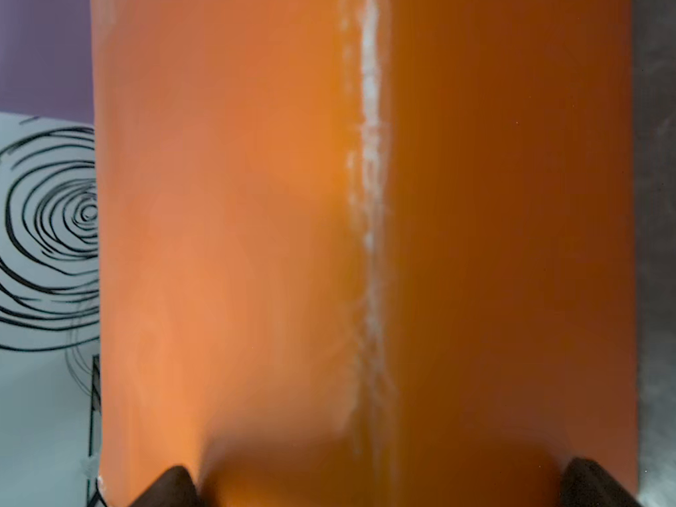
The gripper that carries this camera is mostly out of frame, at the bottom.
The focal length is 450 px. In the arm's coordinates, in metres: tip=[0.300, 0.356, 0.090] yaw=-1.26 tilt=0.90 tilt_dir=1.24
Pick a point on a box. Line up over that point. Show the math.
Box: at (283, 177)
Going straight down, the gripper lands at: (384, 483)
Error right in the image ≈ 0.006 m, after correcting for the viewing angle (in raw pixels, the point is left of the landing spot)
Error up in the image ≈ 0.058 m
Image right, in the arm's axes = (cos(yaw), sin(yaw)) = (cos(-1.26), sin(-1.26)) = (0.306, -0.952)
Image up, in the arm's axes = (-sin(yaw), cos(yaw)) = (0.952, 0.306)
Move = error right · image right + error up · image up = 0.006 · (0.306, -0.952) + 0.058 · (0.952, 0.306) = (0.057, 0.012) m
New position = tip + move = (0.300, 0.356) + (0.057, 0.012) = (0.357, 0.368) m
Distance to move = √(0.057² + 0.012²) = 0.058 m
Lined up already (within 0.02 m)? 0.058 ≥ 0.02, so no
